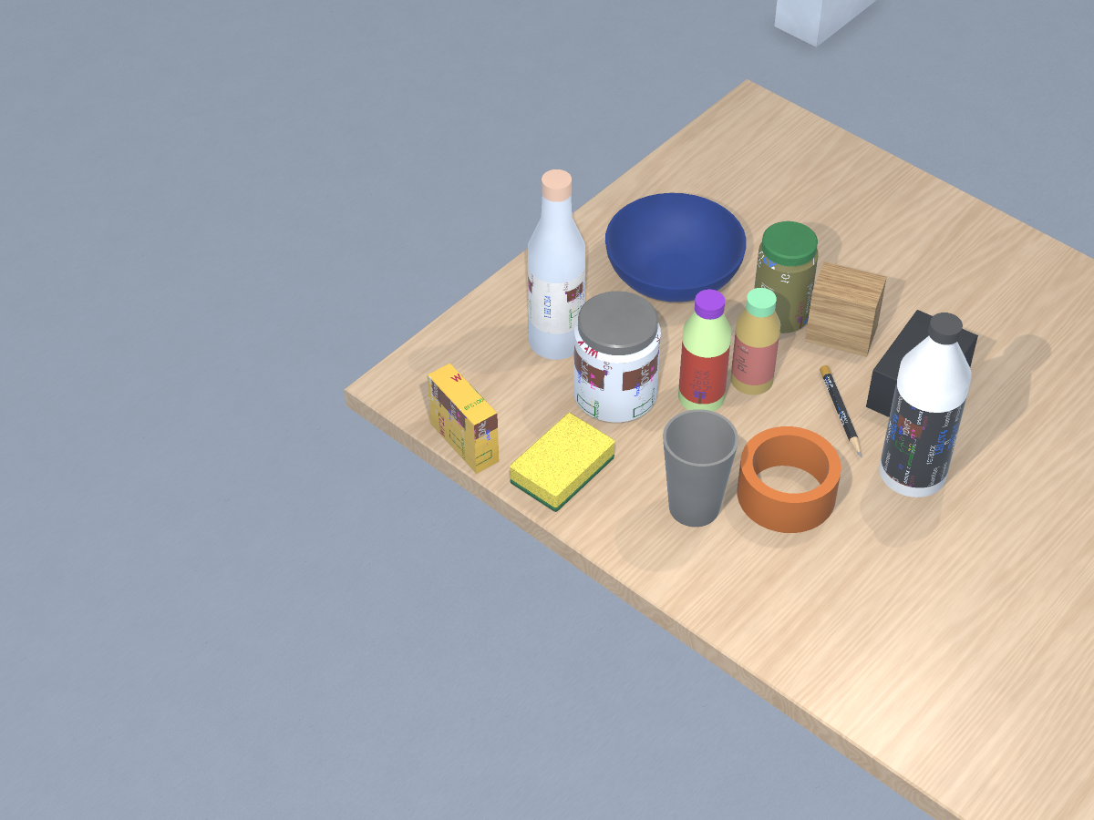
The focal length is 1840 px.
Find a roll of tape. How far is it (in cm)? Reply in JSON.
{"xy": [795, 455], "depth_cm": 187.7}
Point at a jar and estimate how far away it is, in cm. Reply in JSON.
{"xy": [616, 356], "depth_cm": 185.6}
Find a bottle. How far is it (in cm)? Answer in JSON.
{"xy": [705, 353], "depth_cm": 187.2}
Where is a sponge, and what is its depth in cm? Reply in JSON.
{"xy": [562, 462], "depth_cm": 185.9}
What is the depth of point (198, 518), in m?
2.838
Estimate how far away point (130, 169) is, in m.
3.382
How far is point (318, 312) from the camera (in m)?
3.136
